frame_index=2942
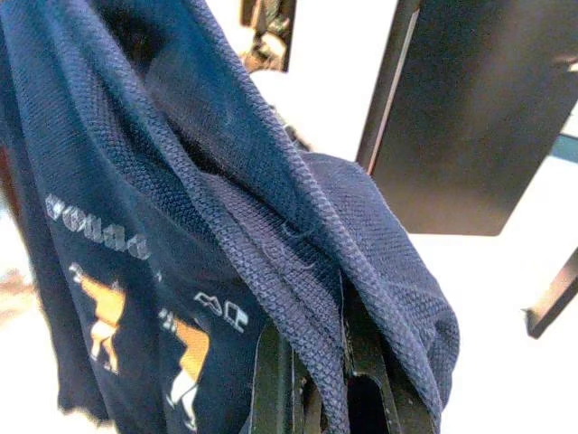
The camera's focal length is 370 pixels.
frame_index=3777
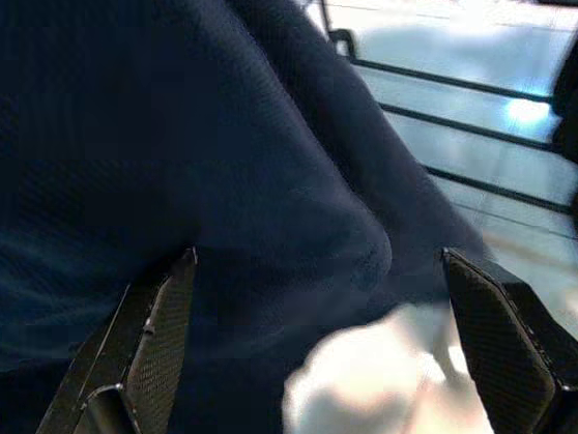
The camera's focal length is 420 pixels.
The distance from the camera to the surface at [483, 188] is 755 mm.
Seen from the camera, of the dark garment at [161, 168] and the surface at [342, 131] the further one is the surface at [342, 131].
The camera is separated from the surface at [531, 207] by 723 mm.
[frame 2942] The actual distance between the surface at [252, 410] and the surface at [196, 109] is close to 66 mm.
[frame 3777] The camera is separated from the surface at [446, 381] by 623 mm.
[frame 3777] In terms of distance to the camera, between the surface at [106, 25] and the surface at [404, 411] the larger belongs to the surface at [404, 411].
